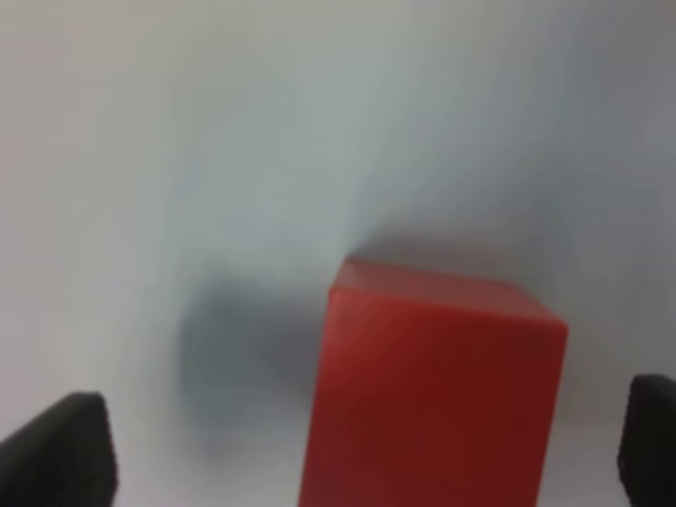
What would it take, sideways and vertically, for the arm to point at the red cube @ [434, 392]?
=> 13mm to the right, 11mm up.
